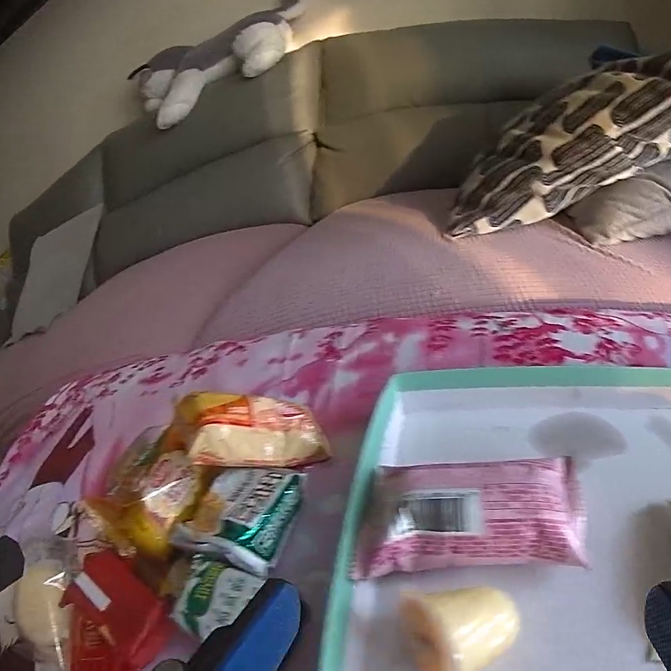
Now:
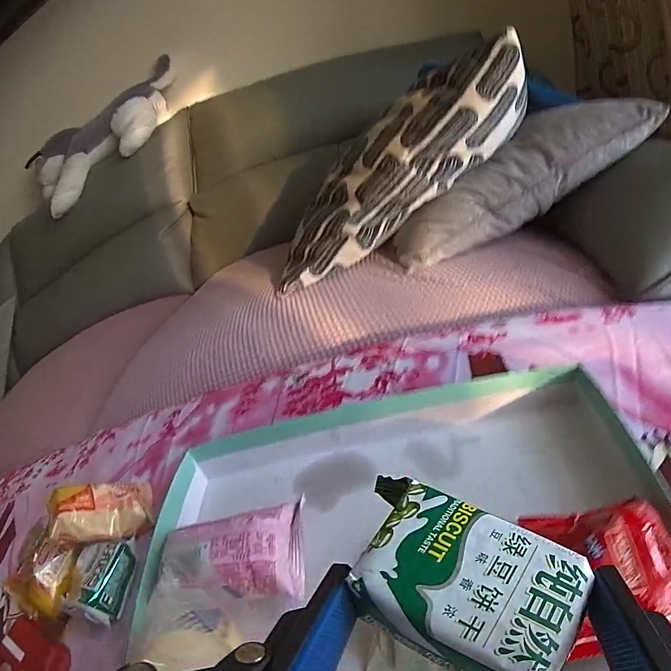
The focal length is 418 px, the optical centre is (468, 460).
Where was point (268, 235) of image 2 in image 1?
[407, 179]
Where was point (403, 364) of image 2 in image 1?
[621, 336]
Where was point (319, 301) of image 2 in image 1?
[499, 252]
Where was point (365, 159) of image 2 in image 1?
[565, 123]
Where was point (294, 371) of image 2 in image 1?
[491, 317]
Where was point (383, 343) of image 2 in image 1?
[586, 310]
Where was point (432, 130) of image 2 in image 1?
[644, 114]
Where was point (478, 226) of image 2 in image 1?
[663, 216]
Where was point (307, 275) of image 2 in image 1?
[483, 223]
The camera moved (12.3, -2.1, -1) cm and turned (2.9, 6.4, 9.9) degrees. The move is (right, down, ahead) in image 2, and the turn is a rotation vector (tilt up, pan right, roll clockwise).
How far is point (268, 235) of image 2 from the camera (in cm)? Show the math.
Match in image 1: (407, 179)
Lens distortion: too large to triangulate
Depth ~ 72.4 cm
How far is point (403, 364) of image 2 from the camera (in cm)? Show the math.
Match in image 1: (621, 336)
Lens distortion: too large to triangulate
Depth ~ 33.5 cm
